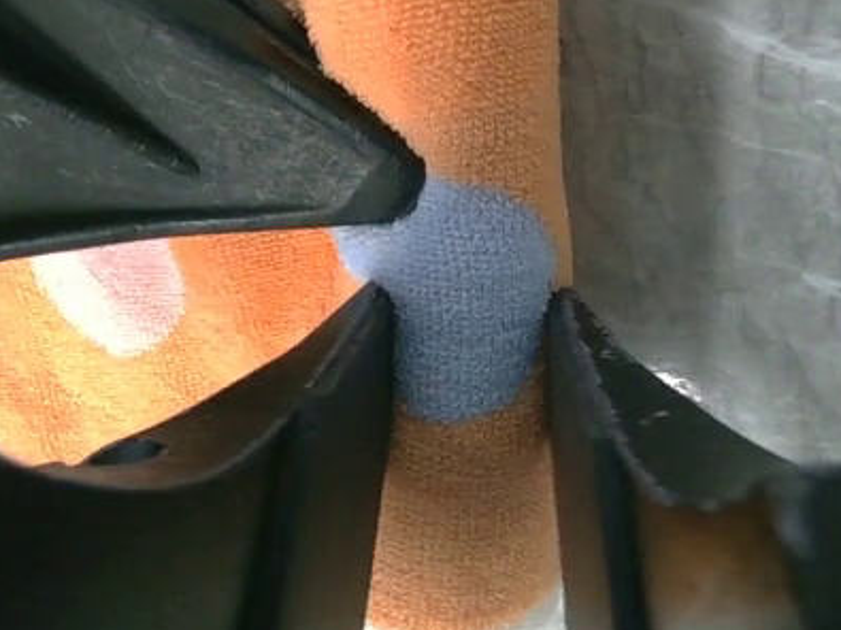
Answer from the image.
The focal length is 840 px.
is the towel located at (x=43, y=358) left of the jaws -> yes
